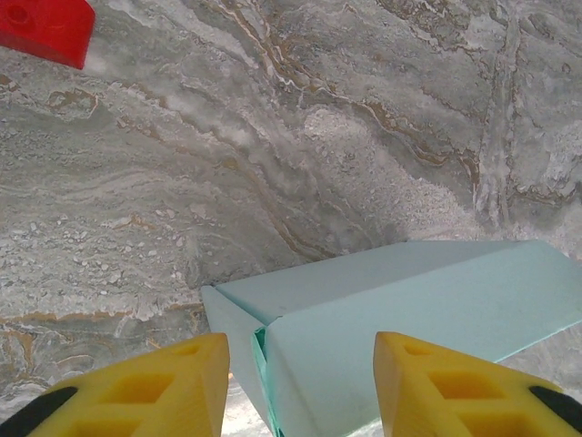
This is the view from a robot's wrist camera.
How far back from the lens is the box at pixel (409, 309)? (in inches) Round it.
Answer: About 5 in from the camera.
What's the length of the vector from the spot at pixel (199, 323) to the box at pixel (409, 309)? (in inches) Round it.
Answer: Close to 5 in.
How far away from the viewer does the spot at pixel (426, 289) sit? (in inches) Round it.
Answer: It's roughly 6 in from the lens.
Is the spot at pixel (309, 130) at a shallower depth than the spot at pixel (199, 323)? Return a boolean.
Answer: false
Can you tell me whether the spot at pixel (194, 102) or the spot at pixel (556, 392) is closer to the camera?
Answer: Looks like the spot at pixel (556, 392).
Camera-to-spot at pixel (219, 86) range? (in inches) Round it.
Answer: I'd say 9 in.
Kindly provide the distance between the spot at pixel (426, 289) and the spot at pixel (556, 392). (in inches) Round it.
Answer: Close to 3 in.
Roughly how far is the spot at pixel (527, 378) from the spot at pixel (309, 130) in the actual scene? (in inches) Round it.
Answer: It comes to 8 in.
